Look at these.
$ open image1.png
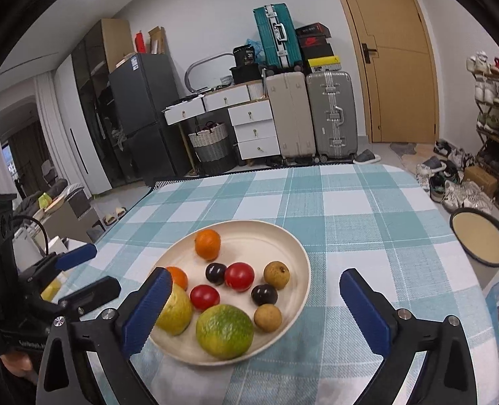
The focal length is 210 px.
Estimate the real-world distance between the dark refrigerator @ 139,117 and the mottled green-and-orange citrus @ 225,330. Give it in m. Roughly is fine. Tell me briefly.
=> About 2.4 m.
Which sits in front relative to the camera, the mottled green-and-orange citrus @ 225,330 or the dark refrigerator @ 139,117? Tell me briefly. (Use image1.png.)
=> The mottled green-and-orange citrus is nearer the lens.
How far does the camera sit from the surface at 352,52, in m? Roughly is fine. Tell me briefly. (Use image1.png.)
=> Maybe 2.0 m.
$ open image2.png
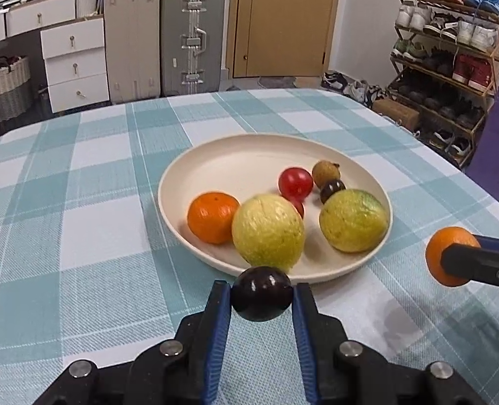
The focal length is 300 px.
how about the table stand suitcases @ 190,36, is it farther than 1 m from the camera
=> yep
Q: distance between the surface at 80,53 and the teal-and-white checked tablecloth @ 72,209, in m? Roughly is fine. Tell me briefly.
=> Around 2.0 m, point to point.
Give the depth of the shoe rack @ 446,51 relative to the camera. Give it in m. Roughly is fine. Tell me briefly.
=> About 1.6 m from the camera.
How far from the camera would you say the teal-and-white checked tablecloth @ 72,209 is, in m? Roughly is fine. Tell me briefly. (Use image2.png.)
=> Roughly 0.3 m.
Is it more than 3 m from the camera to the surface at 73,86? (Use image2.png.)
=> nope
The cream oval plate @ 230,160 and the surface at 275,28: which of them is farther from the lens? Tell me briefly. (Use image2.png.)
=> The more distant is the surface at 275,28.
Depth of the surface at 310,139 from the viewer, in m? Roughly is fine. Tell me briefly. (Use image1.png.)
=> Estimated at 2.0 m.
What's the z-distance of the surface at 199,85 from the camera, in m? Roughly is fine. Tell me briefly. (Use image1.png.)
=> About 2.4 m.
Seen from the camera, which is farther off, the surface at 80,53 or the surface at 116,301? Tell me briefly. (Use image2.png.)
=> The surface at 80,53 is farther.
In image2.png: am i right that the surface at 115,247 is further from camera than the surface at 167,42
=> nope
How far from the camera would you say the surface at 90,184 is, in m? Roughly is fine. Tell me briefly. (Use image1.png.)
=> Roughly 2.7 m from the viewpoint.
